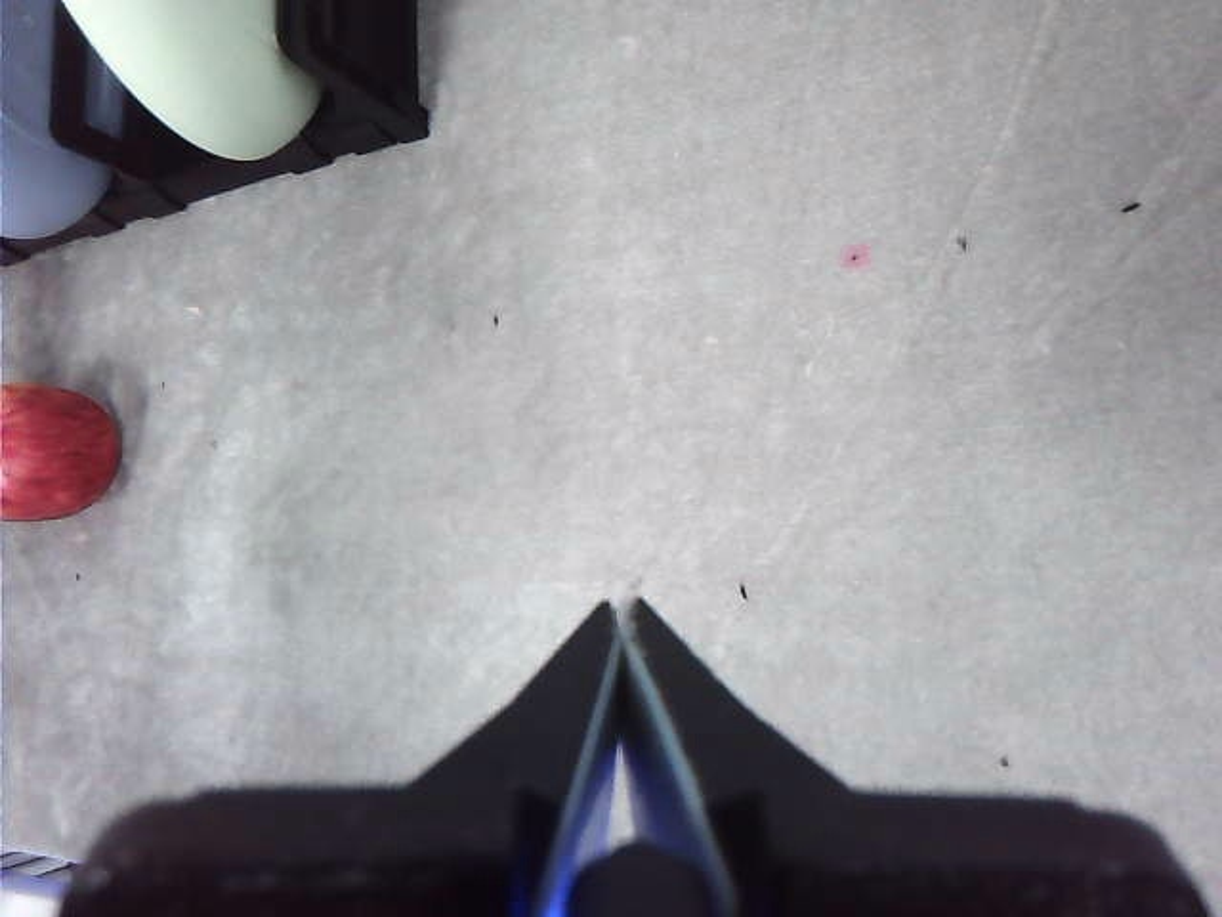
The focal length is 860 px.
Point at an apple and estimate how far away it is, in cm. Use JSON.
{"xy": [58, 434], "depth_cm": 44.3}
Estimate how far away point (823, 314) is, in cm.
32.8
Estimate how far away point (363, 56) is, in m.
0.385
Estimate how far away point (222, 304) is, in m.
0.464
